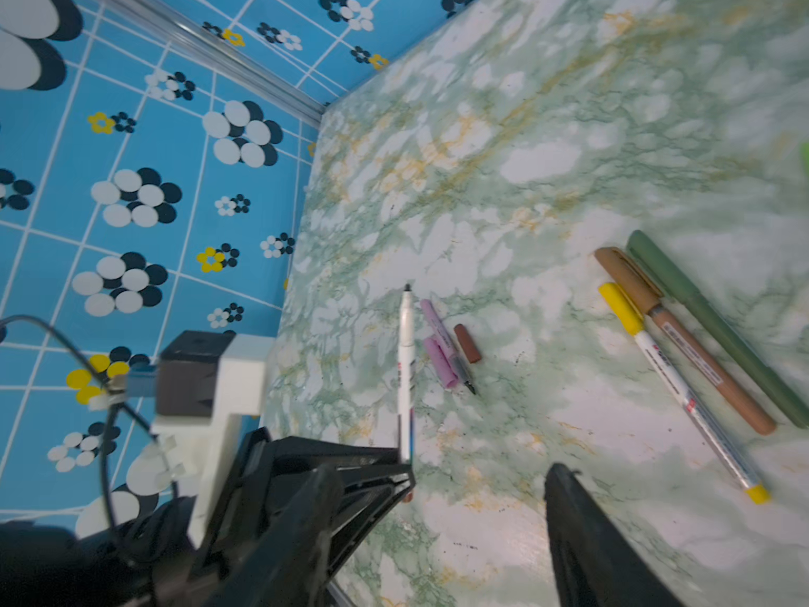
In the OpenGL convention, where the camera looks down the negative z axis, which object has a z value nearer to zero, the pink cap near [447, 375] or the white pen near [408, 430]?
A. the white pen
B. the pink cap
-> A
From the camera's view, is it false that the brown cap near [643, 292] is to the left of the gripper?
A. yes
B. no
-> A
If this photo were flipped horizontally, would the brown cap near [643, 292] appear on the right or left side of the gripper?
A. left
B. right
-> A
